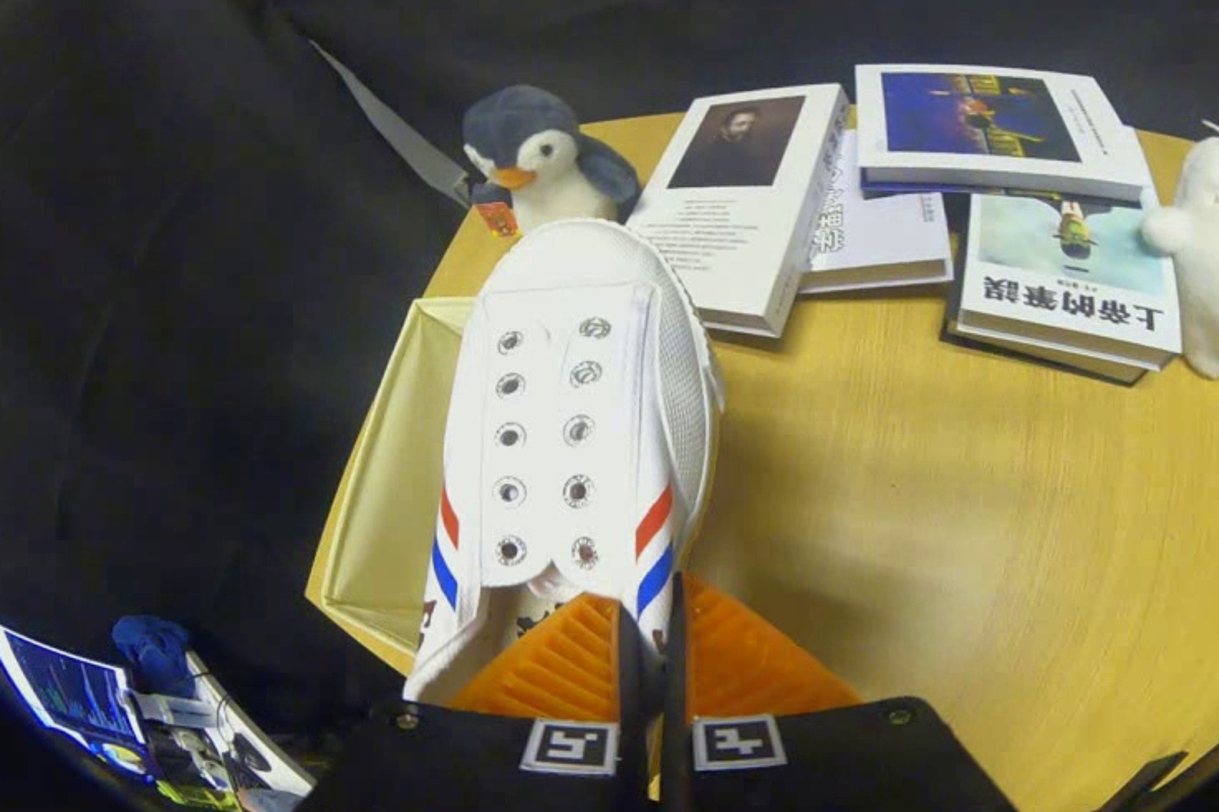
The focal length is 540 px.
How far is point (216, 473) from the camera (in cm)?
69.7
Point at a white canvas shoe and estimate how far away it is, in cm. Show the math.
Pixel: (590, 393)
Endpoints: (445, 450), (707, 492)
Span in the image = sqrt((707 - 445)^2 + (492 - 450)^2) = 265 px
Actual span: about 7.2 cm
Distance from the camera = focal length * actual span / span in the image = 540 * 7.2 / 265 = 14.7 cm
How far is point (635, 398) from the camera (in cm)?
13.6
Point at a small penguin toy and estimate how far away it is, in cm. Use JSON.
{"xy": [560, 169], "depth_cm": 42.5}
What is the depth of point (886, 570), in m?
0.323
